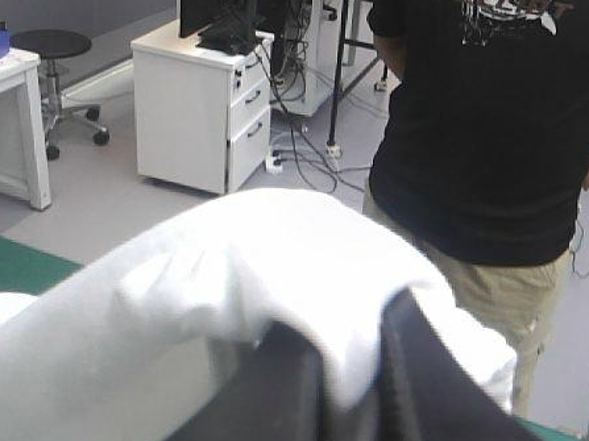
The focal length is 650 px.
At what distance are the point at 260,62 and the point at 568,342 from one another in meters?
1.599

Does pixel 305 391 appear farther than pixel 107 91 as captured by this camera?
No

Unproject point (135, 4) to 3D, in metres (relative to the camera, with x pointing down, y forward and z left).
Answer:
(-1.247, 3.743, 0.919)

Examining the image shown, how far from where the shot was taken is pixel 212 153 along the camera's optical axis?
2.671m

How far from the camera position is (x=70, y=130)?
10.455ft

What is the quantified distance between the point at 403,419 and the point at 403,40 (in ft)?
3.033

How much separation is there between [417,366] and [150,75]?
2620mm

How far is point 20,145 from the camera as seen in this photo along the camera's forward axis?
2476 millimetres

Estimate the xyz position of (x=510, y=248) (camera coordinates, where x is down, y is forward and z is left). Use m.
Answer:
(0.042, 0.971, -0.326)

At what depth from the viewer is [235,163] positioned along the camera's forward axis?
2.747 metres

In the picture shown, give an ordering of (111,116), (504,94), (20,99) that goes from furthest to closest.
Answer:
1. (111,116)
2. (20,99)
3. (504,94)

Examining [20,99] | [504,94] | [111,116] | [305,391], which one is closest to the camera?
[305,391]

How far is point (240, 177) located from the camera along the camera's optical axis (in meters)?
2.840

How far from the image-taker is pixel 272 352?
9.3 cm

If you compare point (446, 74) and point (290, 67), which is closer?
point (446, 74)

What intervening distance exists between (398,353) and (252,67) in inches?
103.55

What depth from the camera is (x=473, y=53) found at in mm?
800

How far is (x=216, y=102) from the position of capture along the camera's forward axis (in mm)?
2538

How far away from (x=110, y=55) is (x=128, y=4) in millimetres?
311

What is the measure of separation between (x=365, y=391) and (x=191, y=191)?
274.7cm

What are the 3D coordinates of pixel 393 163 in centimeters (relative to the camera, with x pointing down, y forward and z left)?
(-9.0, 103.1, -15.8)

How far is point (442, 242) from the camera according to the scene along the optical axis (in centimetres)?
101.9

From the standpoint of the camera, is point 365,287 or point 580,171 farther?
point 580,171
